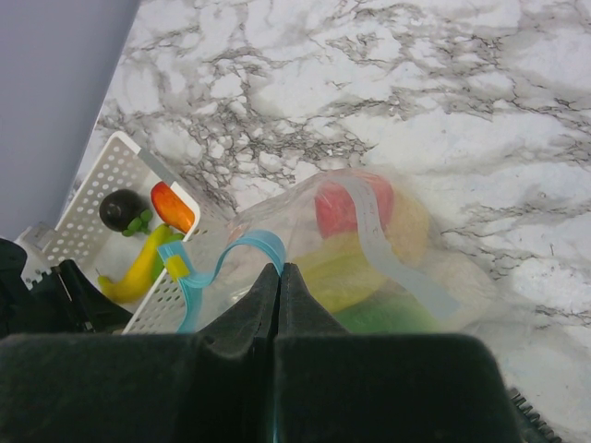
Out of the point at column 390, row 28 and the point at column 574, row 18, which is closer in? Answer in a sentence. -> When the point at column 390, row 28 and the point at column 574, row 18 are compared by distance to the camera, the closer is the point at column 574, row 18.
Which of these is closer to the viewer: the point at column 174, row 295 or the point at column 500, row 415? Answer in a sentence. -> Of the point at column 174, row 295 and the point at column 500, row 415, the shallower in depth is the point at column 500, row 415.
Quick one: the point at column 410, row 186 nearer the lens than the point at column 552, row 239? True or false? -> False.
